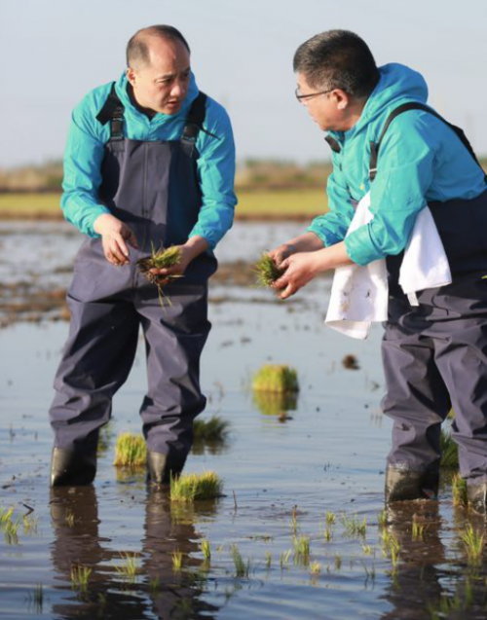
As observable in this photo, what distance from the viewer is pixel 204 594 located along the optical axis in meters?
10.5

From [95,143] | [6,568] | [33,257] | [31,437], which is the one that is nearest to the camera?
[6,568]

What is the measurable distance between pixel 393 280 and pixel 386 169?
3.74ft

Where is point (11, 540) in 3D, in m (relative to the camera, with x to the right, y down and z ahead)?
(-1.11, 1.10, 12.18)

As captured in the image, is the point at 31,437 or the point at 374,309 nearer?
the point at 374,309

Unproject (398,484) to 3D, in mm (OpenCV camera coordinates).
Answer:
(818, 918, 13441)

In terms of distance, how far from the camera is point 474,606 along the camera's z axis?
10.0 m

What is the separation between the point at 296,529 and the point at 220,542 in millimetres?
582

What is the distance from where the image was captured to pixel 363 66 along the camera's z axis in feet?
39.2

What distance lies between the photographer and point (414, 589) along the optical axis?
34.7 ft

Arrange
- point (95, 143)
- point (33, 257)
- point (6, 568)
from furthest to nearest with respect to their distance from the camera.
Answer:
point (33, 257) → point (95, 143) → point (6, 568)

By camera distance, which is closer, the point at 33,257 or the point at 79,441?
the point at 79,441

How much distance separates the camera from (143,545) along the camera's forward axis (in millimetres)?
12138

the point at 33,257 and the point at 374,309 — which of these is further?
the point at 33,257

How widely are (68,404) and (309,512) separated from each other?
1627mm

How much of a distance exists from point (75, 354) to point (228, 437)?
3.93 metres

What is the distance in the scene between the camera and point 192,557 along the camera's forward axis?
1166cm

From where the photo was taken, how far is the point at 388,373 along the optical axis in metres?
13.1

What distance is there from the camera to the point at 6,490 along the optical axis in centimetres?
1457

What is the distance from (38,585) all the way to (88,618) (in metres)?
0.85

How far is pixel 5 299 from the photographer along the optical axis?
36.8 metres

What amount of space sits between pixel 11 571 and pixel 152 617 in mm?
1422

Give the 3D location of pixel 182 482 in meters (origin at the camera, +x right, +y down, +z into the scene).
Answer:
(-0.33, 0.94, 13.91)
